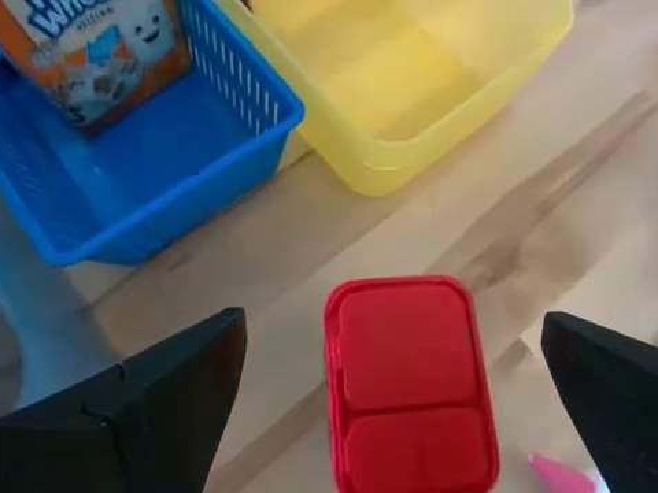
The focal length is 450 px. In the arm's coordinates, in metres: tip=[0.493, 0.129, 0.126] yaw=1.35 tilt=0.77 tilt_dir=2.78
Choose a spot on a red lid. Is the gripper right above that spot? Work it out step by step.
Red lid: pixel (414, 445)
Where the gripper would land: (381, 345)
Offset right in the picture ≈ 0.009 m
Offset up in the picture ≈ -0.027 m
Picture right, in the arm's axes = (cos(yaw), sin(yaw)) = (cos(1.35), sin(1.35)) = (0.219, 0.976)
Picture up, in the arm's axes = (-sin(yaw), cos(yaw)) = (-0.976, 0.219)
Move = offset right × picture right + offset up × picture up = 0.009 × (0.219, 0.976) + (-0.027) × (-0.976, 0.219) = (0.028, 0.003) m
New position = tip + move = (0.493, 0.129) + (0.028, 0.003) = (0.521, 0.132) m
Distance to move = √(0.028² + 0.003²) = 0.028 m
Lined up (within 0.02 m)? 0.028 ≥ 0.02, so no
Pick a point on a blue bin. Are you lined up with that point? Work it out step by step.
Blue bin: pixel (107, 193)
Where the gripper would land: (381, 345)
Offset right in the picture ≈ -0.124 m
Offset up in the picture ≈ 0.089 m
Picture right, in the arm's axes = (cos(yaw), sin(yaw)) = (cos(1.35), sin(1.35)) = (0.219, 0.976)
Picture up, in the arm's axes = (-sin(yaw), cos(yaw)) = (-0.976, 0.219)
Move = offset right × picture right + offset up × picture up = -0.124 × (0.219, 0.976) + 0.089 × (-0.976, 0.219) = (-0.114, -0.102) m
New position = tip + move = (0.493, 0.129) + (-0.114, -0.102) = (0.379, 0.027) m
Distance to move = √((-0.114)² + (-0.102)²) = 0.153 m
Lined up (within 0.02 m)? 0.153 ≥ 0.02, so no
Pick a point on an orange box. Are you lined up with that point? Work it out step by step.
Orange box: pixel (98, 48)
Where the gripper would land: (381, 345)
Offset right in the picture ≈ -0.119 m
Offset up in the picture ≈ 0.134 m
Picture right, in the arm's axes = (cos(yaw), sin(yaw)) = (cos(1.35), sin(1.35)) = (0.219, 0.976)
Picture up, in the arm's axes = (-sin(yaw), cos(yaw)) = (-0.976, 0.219)
Move = offset right × picture right + offset up × picture up = -0.119 × (0.219, 0.976) + 0.134 × (-0.976, 0.219) = (-0.157, -0.087) m
New position = tip + move = (0.493, 0.129) + (-0.157, -0.087) = (0.336, 0.042) m
Distance to move = √((-0.157)² + (-0.087)²) = 0.179 m
Lined up (within 0.02 m)? 0.179 ≥ 0.02, so no
